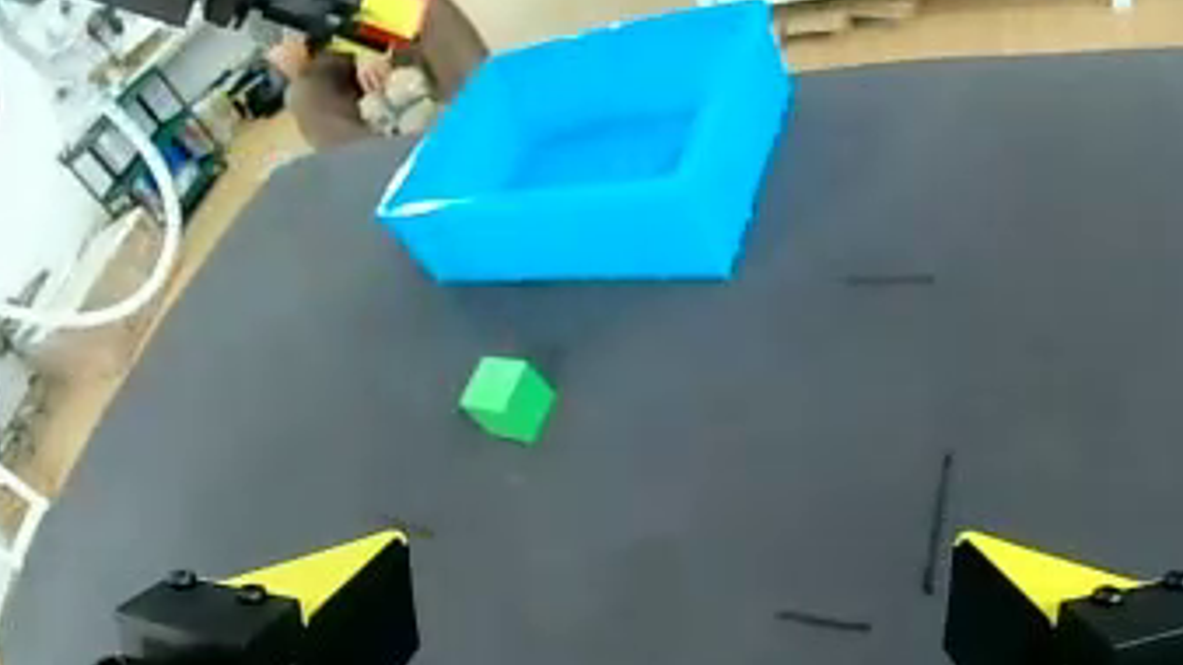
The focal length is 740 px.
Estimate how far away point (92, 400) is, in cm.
228.8
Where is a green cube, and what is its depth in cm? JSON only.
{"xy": [509, 400], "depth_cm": 35.0}
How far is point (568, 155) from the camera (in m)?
0.520
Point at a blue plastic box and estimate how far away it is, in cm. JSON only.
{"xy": [600, 155], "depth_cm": 50.6}
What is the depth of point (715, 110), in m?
0.362
